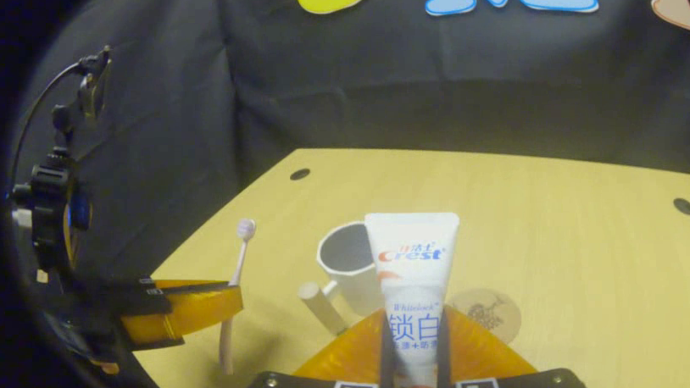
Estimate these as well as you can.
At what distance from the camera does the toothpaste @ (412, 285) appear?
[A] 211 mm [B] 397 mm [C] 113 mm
C

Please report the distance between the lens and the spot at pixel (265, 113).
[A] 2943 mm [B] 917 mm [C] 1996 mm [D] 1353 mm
B

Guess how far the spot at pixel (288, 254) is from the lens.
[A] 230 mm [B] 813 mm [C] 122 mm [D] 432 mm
D

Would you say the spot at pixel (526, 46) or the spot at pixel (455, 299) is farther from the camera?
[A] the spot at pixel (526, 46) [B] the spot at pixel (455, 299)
A

